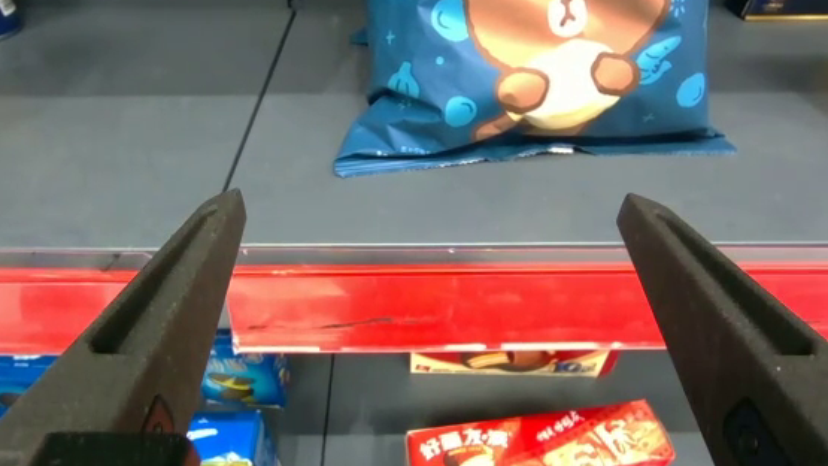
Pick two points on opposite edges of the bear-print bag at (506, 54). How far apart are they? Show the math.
Actual size ≈ 15.7 cm
Edge pixels: (373, 63), (706, 42)
Apparent size = √((706 − 373)² + (63 − 42)²) = 334 px
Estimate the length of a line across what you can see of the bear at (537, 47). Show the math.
Actual size ≈ 7.4 cm
Edge pixels: (476, 47), (640, 47)
Apparent size = 640 − 476 = 164 px
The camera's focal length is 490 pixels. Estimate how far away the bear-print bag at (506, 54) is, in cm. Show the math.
Distance = focal length × actual size ÷ apparent size = 490 × 15.7 ÷ 334 = 23.0 cm
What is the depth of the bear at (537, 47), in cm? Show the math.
Distance = focal length × actual size ÷ apparent size = 490 × 7.4 ÷ 164 = 22.1 cm
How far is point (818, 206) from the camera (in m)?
0.231
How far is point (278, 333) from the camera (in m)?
0.215
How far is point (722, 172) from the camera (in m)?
0.250
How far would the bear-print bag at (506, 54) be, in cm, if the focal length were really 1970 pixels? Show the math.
Distance = focal length × actual size ÷ apparent size = 1970 × 15.7 ÷ 334 = 92.6 cm
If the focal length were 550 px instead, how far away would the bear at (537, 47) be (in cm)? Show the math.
Distance = focal length × actual size ÷ apparent size = 550 × 7.4 ÷ 164 = 24.8 cm
